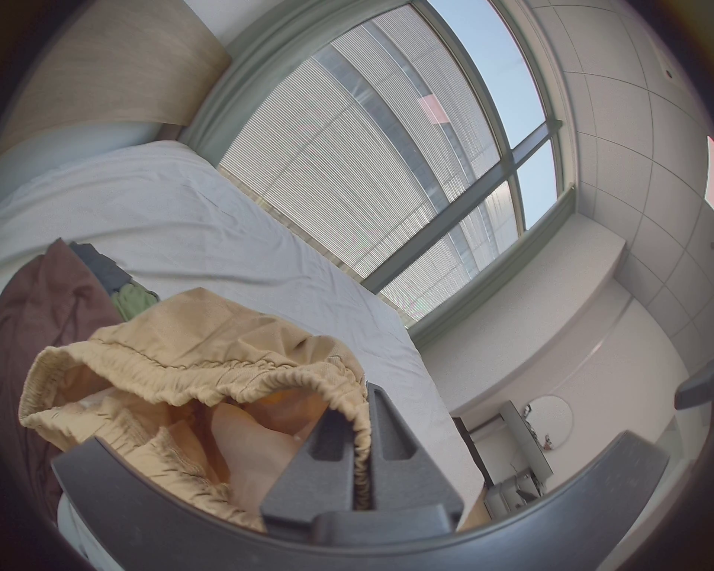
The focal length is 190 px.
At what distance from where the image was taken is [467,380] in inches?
65.67

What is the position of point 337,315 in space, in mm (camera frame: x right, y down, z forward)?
(-81, 122, 798)

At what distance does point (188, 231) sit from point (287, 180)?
2.489 feet

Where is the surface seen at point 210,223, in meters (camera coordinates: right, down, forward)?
(-0.467, -0.199, 0.508)

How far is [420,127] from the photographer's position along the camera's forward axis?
1000mm

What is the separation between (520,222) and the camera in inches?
63.10

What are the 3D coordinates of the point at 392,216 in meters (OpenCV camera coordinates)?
(0.262, -0.504, 1.348)

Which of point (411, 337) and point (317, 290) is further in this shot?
point (411, 337)

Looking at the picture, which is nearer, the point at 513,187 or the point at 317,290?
the point at 317,290

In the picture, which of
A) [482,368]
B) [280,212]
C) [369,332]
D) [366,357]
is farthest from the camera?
[482,368]

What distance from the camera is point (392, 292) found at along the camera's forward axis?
1.659 m

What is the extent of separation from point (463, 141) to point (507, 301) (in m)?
1.626

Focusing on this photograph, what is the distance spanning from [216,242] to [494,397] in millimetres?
2984

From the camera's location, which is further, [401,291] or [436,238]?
[401,291]

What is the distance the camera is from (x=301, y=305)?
2.089 ft

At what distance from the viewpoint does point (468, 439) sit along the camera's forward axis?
171.3 cm

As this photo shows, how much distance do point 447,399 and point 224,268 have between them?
2152 mm

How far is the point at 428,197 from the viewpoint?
4.334 feet

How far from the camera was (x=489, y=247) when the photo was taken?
167.1 centimetres

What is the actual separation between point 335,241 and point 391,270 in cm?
49.2

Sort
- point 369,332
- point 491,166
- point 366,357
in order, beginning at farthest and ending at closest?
point 491,166
point 369,332
point 366,357

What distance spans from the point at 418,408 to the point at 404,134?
1.526 meters

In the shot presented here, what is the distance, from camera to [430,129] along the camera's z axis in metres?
1.016
